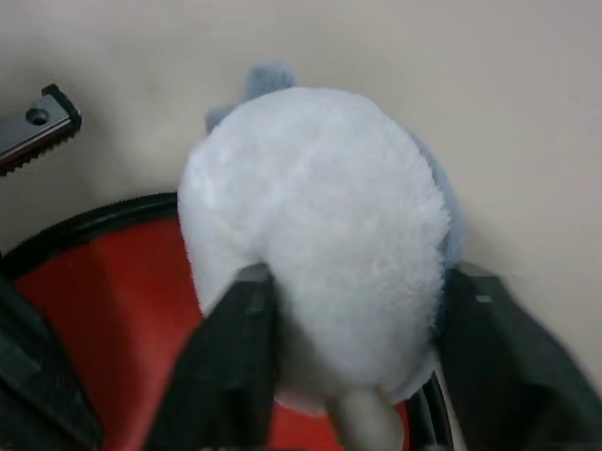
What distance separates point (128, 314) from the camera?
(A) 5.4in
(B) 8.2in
A
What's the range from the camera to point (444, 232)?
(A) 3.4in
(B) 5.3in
A
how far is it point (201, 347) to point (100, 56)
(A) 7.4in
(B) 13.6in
A
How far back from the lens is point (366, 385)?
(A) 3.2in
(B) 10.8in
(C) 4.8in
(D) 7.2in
A
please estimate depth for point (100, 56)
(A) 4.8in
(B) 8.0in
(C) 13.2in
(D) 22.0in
B
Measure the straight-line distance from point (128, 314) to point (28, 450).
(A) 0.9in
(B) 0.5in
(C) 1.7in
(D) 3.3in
C
